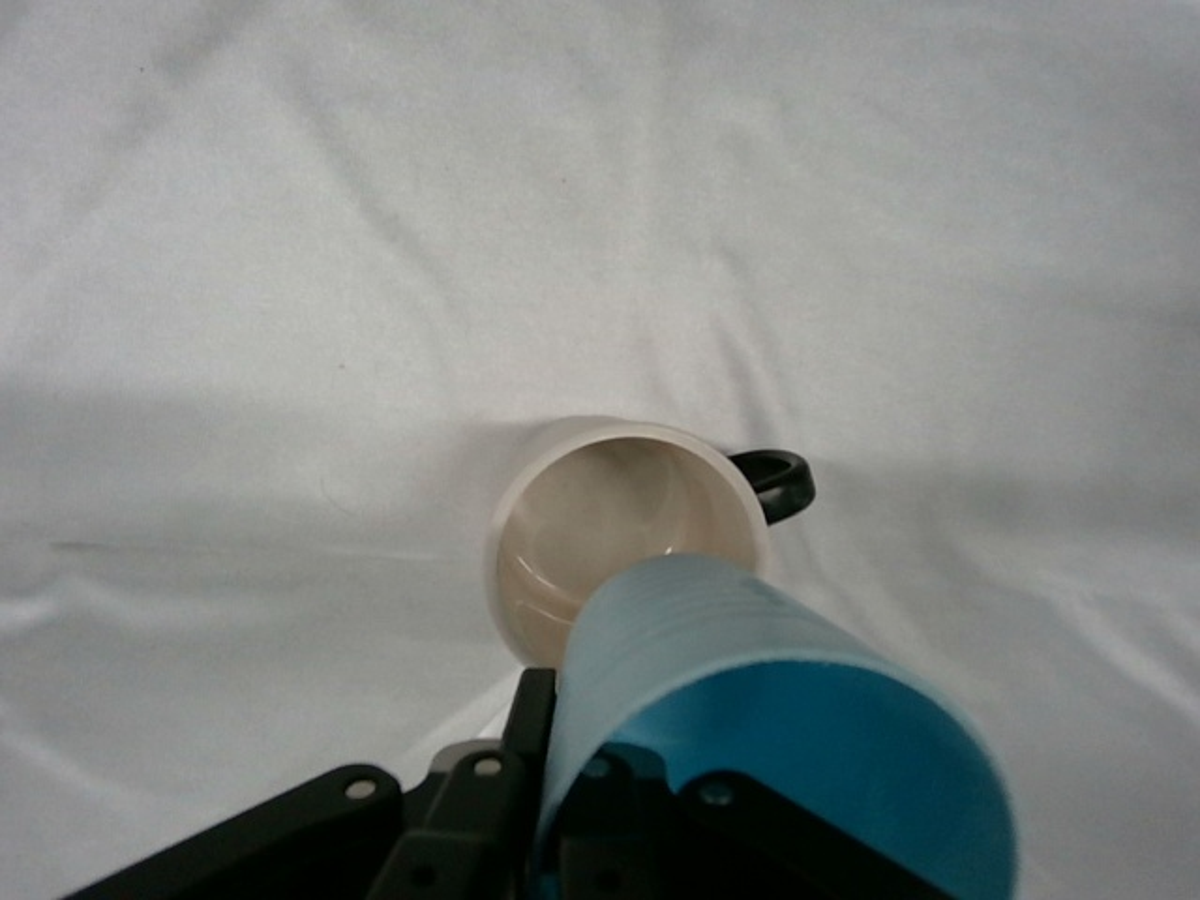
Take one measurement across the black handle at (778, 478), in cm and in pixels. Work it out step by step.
Physical size ≈ 3.1 cm
Endpoints: (762, 450), (797, 510)
Apparent size = √((797 - 762)² + (510 - 450)²) = 69 px
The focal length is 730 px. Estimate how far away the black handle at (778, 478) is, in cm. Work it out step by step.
Depth = focal length · physical size / apparent size = 730 · 3.1 / 69 = 32.8 cm
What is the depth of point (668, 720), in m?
0.192
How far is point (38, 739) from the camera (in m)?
0.301
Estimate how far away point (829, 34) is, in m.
0.312
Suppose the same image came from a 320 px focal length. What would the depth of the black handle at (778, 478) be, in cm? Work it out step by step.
Depth = focal length · physical size / apparent size = 320 · 3.1 / 69 = 14.4 cm
